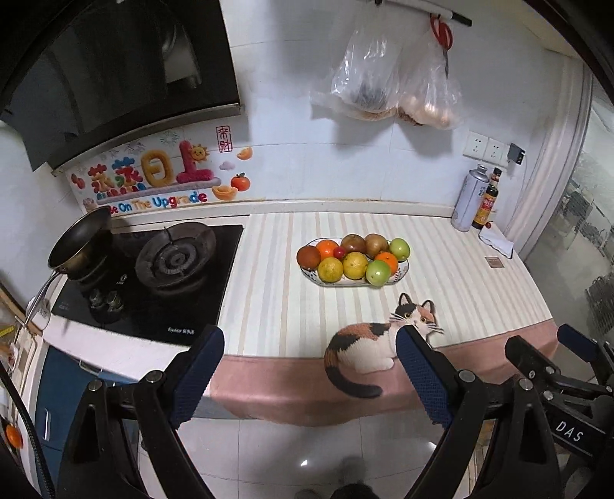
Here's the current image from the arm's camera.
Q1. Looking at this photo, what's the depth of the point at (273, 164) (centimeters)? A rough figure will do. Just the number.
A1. 64

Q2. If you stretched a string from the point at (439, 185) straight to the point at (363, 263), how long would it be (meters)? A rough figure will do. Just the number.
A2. 0.44

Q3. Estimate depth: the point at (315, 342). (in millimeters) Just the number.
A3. 451

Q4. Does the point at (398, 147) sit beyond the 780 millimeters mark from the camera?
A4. No

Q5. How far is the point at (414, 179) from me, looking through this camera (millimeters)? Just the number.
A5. 674

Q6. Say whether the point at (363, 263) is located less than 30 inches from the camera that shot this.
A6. Yes

